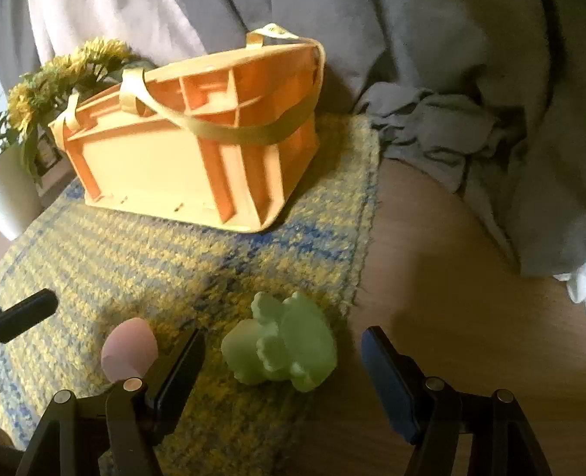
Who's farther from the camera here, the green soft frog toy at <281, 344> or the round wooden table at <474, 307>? the round wooden table
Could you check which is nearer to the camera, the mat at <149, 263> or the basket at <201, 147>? the basket
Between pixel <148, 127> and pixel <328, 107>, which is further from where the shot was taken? pixel <328, 107>
